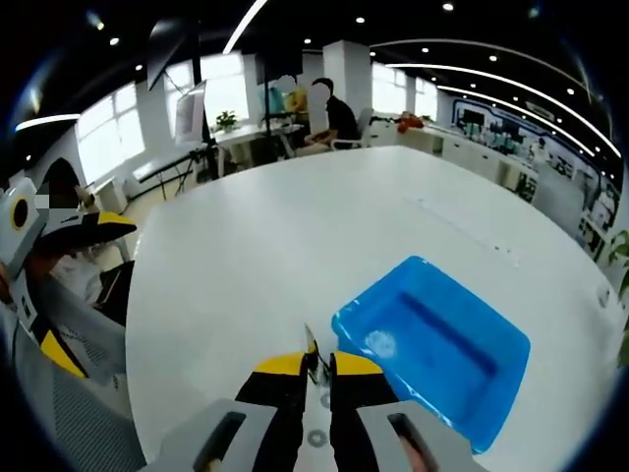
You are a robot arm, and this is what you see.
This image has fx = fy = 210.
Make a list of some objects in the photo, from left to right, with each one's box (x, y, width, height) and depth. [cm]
- computer monitor: [175, 81, 30, 64], 54.0 cm
- white desk: [214, 123, 87, 54], 173.6 cm
- green potted plant: [216, 111, 21, 21], 226.1 cm
- office chair: [331, 108, 42, 42], 168.2 cm
- blue plastic tray: [332, 257, 198, 196], 16.9 cm
- white cabinet: [370, 121, 28, 26], 272.3 cm
- red cloth: [397, 115, 28, 19], 234.4 cm
- white cabinet: [442, 139, 33, 33], 190.6 cm

